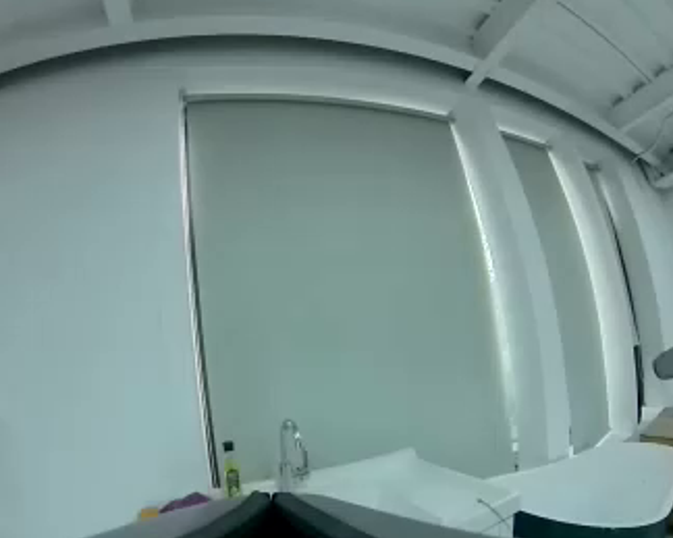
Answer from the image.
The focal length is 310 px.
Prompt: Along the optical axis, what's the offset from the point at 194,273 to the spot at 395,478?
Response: -22cm

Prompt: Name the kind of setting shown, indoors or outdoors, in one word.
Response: Indoors

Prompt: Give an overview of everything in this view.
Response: A wide-angle view shows a pale room with tall windows covered by grey-green blinds and a white beamed ceiling. Along the bottom are a shiny metal tap, a bottle with yellowish contents and a dark cap, a purple item and white surfaces. Dark gripper parts poke in at the bottom edge.

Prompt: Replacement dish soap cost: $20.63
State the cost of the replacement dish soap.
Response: $20.63

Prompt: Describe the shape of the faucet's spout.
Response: It rises and bends over in a curved, hook-like arch.

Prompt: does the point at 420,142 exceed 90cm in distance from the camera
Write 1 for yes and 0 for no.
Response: 1

